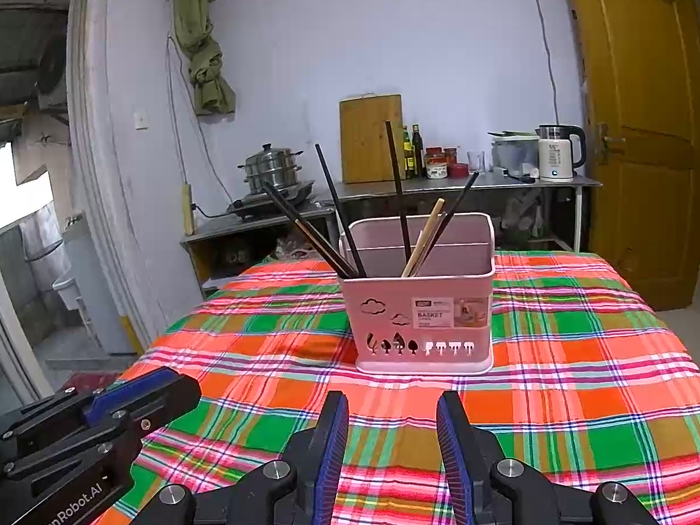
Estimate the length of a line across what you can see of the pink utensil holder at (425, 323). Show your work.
True size ≈ 13.9 cm
Opposite edges: (342, 293), (491, 293)
Apparent size = 491 - 342 = 149 px
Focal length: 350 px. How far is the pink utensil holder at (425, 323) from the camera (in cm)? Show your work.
Depth = focal length * true size / apparent size = 350 * 13.9 / 149 = 32.7 cm
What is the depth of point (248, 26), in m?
1.304
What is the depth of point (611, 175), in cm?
126.4
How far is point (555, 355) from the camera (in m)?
0.347
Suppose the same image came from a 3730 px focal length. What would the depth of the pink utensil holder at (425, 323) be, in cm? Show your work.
Depth = focal length * true size / apparent size = 3730 * 13.9 / 149 = 348.0 cm
